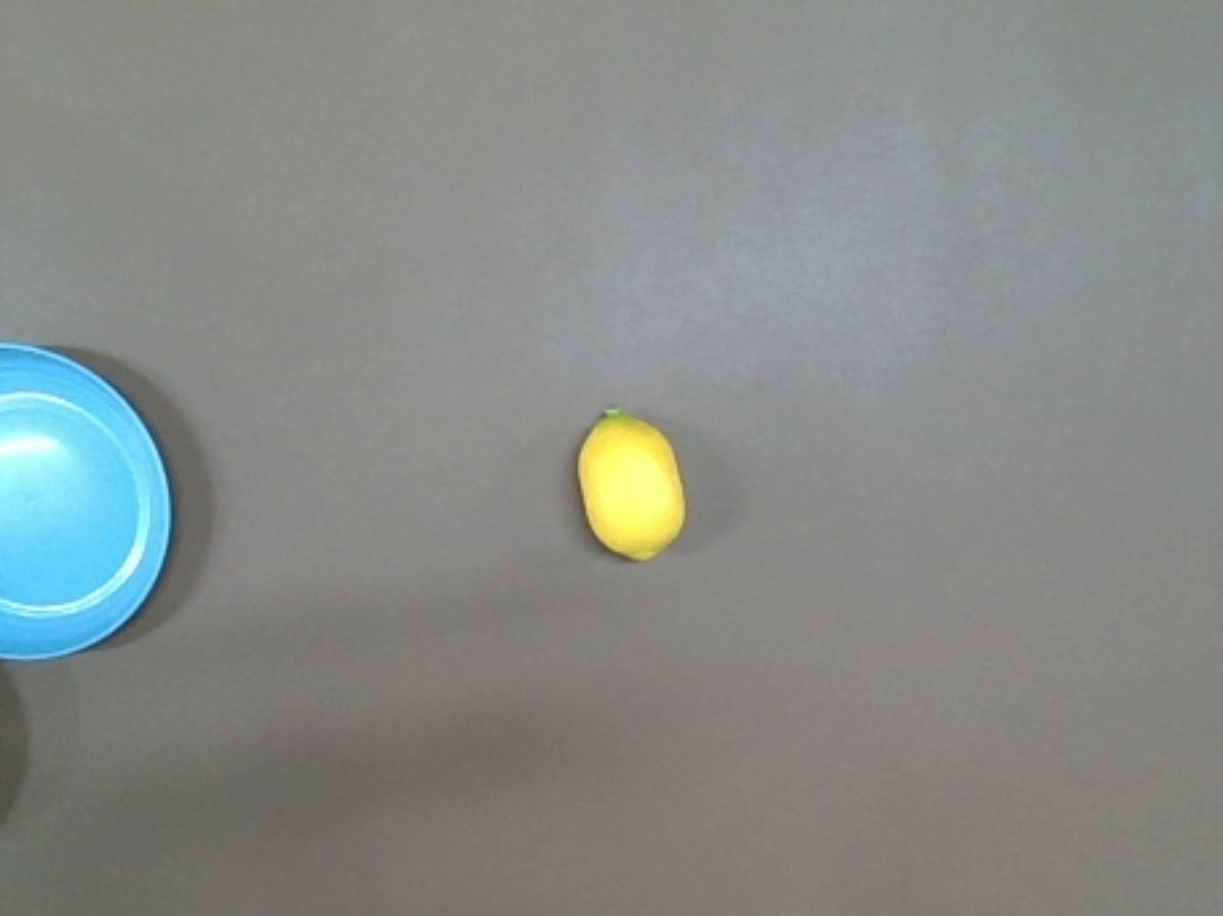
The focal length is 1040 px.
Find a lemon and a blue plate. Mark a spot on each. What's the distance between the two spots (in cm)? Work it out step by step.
Lemon: pixel (627, 470), depth ≈ 60.1 cm
Blue plate: pixel (9, 483), depth ≈ 66.3 cm
Offset in the image plane ≈ 39.7 cm
Depth offset = 66.3 - 60.1 = 6.2 cm
Distance = √(offset in the image plane² + depth offset²) = √(39.7² + 6.2²) = 40.2 cm
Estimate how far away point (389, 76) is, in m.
0.63
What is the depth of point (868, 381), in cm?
64.9
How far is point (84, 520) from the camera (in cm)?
66.6
